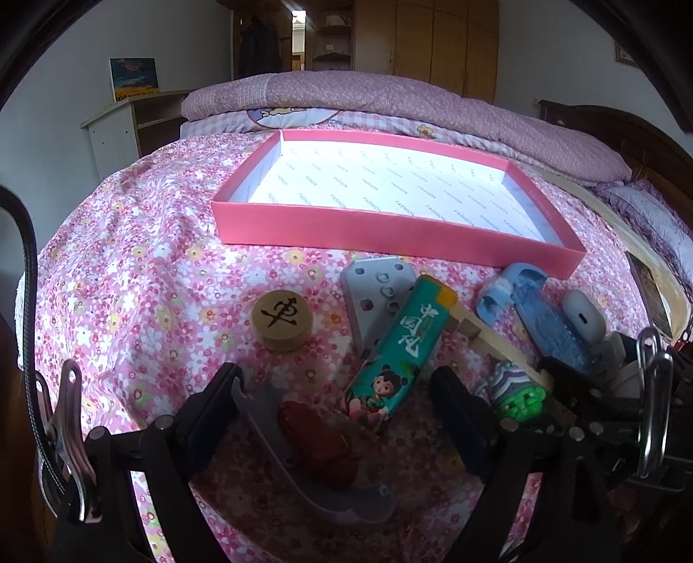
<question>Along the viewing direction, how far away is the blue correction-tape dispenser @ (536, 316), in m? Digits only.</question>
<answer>0.132</answer>
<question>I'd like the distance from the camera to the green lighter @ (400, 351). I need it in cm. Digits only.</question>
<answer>10.9</answer>
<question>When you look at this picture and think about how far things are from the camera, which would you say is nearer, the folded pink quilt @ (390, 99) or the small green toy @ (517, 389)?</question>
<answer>small green toy</answer>
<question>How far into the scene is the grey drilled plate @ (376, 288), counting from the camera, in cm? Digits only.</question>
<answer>14.2</answer>
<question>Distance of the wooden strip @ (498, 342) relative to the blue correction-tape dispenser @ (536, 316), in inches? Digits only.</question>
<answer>1.8</answer>
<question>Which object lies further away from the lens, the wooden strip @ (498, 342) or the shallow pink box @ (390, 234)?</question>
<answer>shallow pink box</answer>
